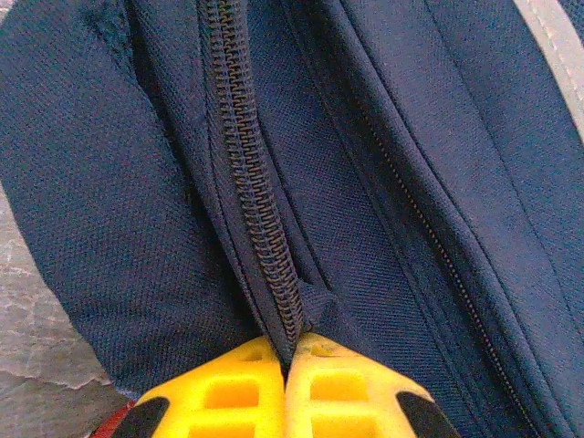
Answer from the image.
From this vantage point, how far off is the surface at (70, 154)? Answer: 7.7 cm
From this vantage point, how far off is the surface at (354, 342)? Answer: 10.9 cm
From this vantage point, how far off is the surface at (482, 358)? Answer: 12.1 cm
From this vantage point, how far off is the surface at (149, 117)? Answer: 7.9 cm
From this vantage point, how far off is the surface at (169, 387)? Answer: 6.6 cm
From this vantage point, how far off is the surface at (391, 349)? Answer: 11.7 cm
